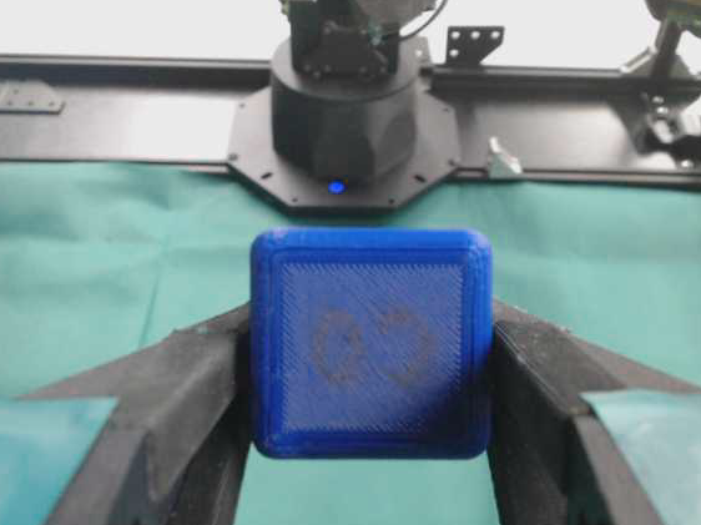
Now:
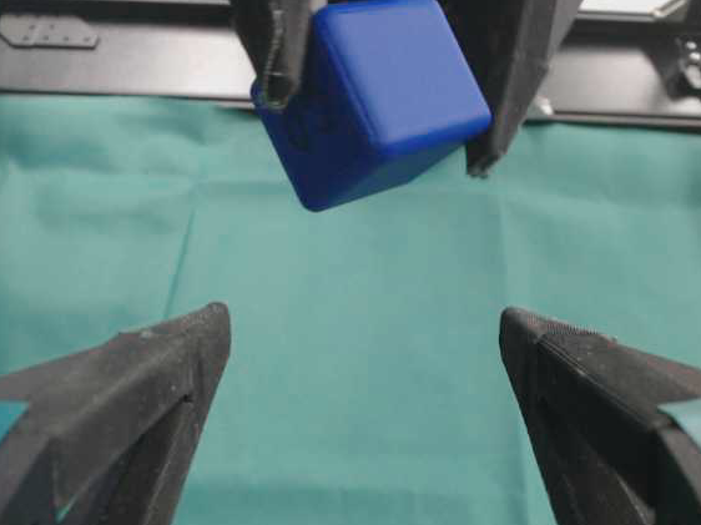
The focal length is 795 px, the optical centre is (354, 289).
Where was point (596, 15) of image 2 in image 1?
[564, 72]
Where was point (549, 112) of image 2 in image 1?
[518, 171]
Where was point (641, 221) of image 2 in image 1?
[614, 280]
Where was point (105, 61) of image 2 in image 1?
[70, 126]
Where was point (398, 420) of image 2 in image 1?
[369, 498]
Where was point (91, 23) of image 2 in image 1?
[56, 87]
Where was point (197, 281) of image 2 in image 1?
hidden
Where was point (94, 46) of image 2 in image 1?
[59, 111]
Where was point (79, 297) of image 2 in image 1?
[37, 373]
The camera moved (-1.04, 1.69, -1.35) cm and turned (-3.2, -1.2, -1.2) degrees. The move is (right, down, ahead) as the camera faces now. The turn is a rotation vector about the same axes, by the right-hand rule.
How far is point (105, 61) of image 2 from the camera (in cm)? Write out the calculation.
In image 1: (70, 126)
Lens distortion: small
Corrected for the turn = (70, 126) rotated by (3.2, 1.2, 1.2) degrees = (89, 75)
Parallax in x = 89 - 105 = -16 px
Pixels from centre = 89 - 354 = -265 px
Depth = (focal length * move right - pixels from centre * move ahead) / parallax = (795 * (-1.04) - (-265) * (-1.35)) / (-16) = (-826.8 - 357.75) / (-16) = -1184.55 / (-16) = 74.0 cm
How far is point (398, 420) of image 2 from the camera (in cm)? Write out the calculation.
In image 1: (369, 498)
Lens distortion: small
Corrected for the turn = (369, 498) rotated by (3.2, 1.2, 1.2) degrees = (381, 452)
Parallax in y = 452 - 420 = 32 px
Pixels from centre = 452 - 289 = 163 px
Depth = (focal length * move down - pixels from centre * move ahead) / parallax = (795 * 1.69 - 163 * (-1.35)) / 32 = (1343.55 - (-220.05)) / 32 = 1563.6 / 32 = 48.9 cm
